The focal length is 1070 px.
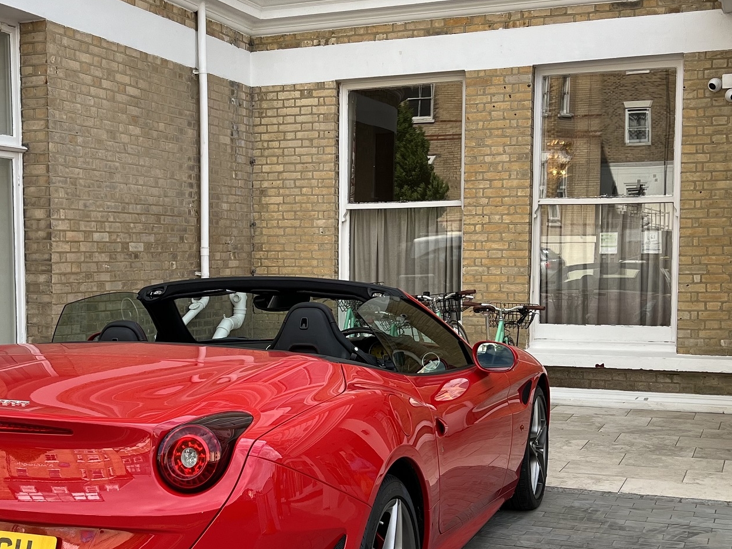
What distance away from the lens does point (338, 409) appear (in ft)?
10.7

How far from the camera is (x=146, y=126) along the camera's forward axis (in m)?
9.44

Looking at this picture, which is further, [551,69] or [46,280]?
[551,69]

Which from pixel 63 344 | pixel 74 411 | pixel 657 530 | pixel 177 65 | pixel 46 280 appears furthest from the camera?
pixel 177 65

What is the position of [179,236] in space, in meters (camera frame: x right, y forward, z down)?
(-1.77, 10.02, -0.36)

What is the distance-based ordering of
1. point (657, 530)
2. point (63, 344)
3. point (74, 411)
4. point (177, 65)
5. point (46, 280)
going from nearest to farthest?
point (74, 411) → point (63, 344) → point (657, 530) → point (46, 280) → point (177, 65)

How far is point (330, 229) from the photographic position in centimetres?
1157

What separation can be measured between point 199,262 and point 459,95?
3222mm

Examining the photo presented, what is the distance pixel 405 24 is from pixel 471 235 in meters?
2.31

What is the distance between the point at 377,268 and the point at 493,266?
4.48 feet

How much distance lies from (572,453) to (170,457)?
5797 mm

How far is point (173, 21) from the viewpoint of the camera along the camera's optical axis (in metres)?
9.96

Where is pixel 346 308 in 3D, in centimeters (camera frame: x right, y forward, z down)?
(-8, 433, 14)

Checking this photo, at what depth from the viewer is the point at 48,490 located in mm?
2769

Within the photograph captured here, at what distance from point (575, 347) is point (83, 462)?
8487 millimetres

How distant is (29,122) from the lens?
26.4ft

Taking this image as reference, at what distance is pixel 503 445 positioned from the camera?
5.13m

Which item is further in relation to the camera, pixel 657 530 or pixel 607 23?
pixel 607 23

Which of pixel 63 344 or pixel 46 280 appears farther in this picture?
pixel 46 280

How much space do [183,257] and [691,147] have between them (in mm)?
4842

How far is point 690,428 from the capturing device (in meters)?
9.24

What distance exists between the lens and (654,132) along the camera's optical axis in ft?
34.9

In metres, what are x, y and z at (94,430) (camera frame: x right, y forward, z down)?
(-0.73, 2.81, 0.42)
